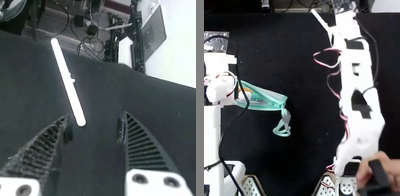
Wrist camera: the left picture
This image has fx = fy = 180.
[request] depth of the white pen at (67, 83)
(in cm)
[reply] It's roughly 25.2 cm from the lens.
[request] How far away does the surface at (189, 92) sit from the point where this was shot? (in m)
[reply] 0.312 m, roughly.
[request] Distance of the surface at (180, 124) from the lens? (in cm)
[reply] Around 28.1 cm.
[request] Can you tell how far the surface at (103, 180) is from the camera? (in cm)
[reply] About 21.5 cm.
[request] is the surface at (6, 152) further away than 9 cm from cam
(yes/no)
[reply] yes
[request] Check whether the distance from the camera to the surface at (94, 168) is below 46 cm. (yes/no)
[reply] yes
